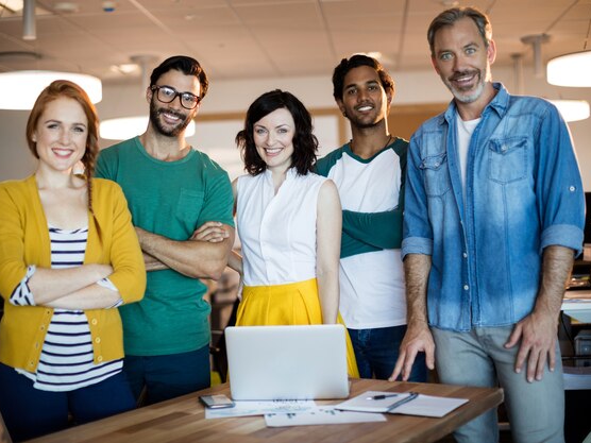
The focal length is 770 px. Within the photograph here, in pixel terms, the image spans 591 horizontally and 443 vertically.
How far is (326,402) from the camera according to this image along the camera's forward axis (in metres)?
2.11

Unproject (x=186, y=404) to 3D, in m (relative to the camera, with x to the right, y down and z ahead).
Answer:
(-0.30, 0.51, 2.13)

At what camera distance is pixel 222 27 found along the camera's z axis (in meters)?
7.31

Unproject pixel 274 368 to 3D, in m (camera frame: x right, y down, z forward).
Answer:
(-0.06, 0.40, 2.11)

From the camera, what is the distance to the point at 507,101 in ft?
8.03

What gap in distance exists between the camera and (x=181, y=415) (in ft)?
6.62

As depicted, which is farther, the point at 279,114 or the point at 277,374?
the point at 279,114

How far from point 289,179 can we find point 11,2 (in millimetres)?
4466

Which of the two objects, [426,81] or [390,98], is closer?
[390,98]

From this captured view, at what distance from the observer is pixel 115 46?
315 inches

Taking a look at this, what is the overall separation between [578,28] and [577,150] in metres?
2.55

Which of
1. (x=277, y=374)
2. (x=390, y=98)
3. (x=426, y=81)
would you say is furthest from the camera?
(x=426, y=81)

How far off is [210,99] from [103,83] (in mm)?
1456

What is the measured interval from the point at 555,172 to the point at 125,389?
1.43 metres

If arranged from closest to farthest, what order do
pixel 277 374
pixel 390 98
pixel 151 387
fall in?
pixel 277 374, pixel 151 387, pixel 390 98

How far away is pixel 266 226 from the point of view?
2.81 m

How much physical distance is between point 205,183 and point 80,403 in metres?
0.95

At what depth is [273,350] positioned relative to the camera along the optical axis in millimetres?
2091

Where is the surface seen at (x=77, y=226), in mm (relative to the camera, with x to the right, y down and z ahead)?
(-659, 16, 2319)

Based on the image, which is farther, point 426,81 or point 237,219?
point 426,81

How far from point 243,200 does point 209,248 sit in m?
0.30

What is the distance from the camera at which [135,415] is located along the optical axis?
2.02 m

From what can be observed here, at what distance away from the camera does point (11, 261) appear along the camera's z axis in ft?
7.22
